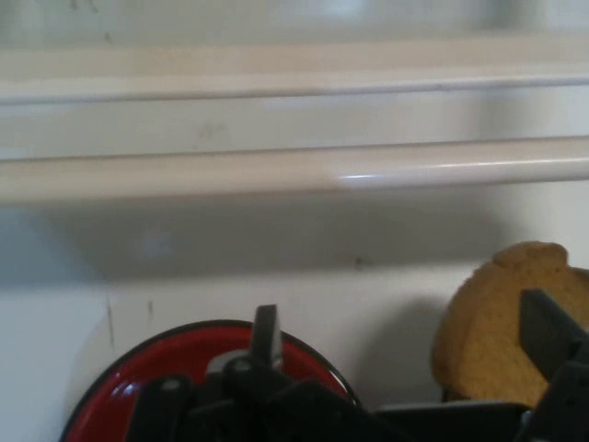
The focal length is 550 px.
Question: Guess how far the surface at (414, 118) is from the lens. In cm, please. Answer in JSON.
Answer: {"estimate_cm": 38.0}

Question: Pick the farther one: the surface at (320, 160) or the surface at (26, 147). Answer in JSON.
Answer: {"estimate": "surface at (26, 147)"}

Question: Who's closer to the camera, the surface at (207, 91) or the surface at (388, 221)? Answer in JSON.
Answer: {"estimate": "surface at (207, 91)"}

